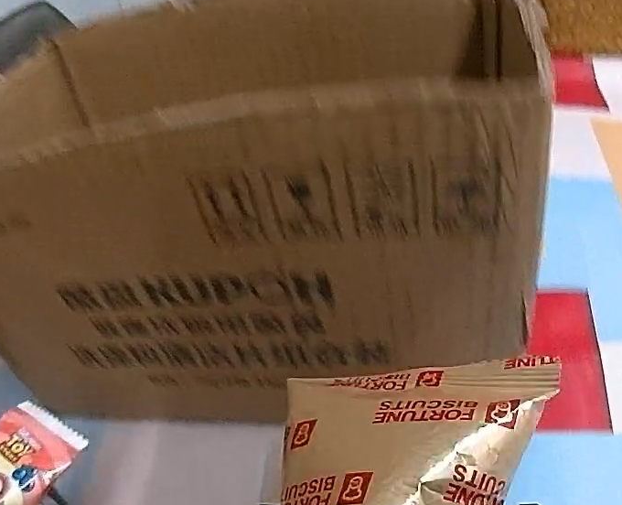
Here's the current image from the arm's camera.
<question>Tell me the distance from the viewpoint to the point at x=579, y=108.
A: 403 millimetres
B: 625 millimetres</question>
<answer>A: 403 millimetres</answer>
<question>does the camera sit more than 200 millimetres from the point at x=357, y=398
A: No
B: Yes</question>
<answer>A: No</answer>
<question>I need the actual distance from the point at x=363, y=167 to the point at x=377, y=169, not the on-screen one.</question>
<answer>3 millimetres.</answer>
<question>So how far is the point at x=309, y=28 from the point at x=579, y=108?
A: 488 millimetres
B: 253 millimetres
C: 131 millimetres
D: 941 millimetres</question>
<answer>B: 253 millimetres</answer>
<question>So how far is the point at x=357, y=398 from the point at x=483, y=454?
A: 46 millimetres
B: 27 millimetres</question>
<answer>B: 27 millimetres</answer>
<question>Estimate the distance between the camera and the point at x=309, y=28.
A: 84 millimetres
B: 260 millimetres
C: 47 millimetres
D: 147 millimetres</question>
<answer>B: 260 millimetres</answer>
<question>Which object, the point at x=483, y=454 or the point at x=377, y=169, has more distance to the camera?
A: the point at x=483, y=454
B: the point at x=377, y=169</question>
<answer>B: the point at x=377, y=169</answer>
